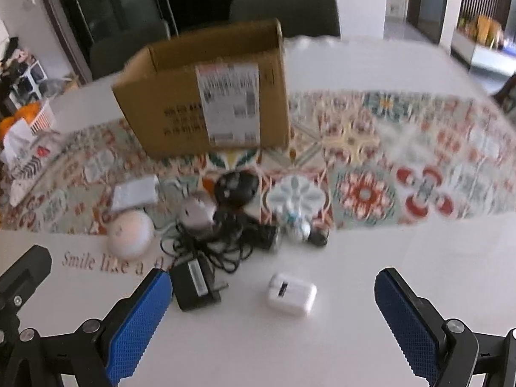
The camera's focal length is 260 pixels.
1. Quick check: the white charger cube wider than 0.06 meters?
no
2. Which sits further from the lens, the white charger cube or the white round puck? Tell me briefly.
I'd go with the white round puck.
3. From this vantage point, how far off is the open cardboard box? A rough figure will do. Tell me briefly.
About 0.30 meters.
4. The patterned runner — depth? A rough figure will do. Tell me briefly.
Depth: 0.35 meters.
